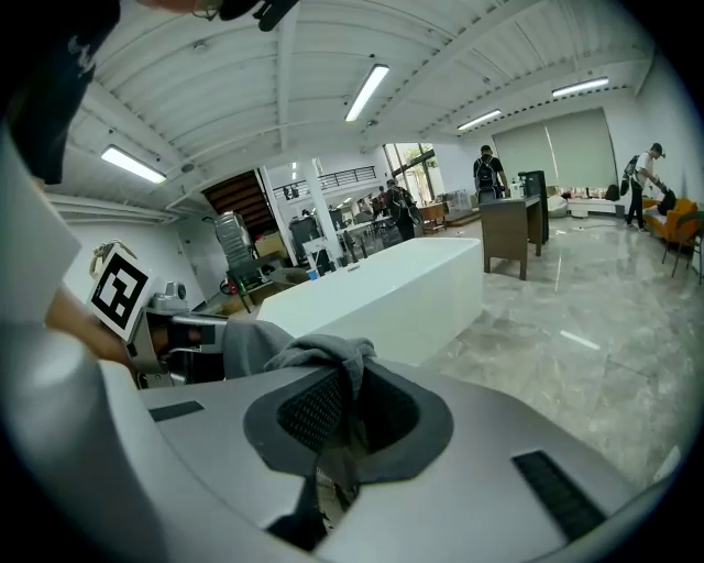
### Tell me how far into the scene pixel (393, 157) sits, measured from the camera. I need it in meters. Number only.
4.94

### the depth at pixel (290, 156), in meters? Number only.
2.86

### At what distance from the camera does pixel (469, 298) appear, in meters? Number only.
0.99

### what is distance of pixel (362, 322) to the camera
I need it in meters. Number only.
0.69

### Can you tell how far pixel (407, 203) is from the camera, in meters? Number only.
3.15

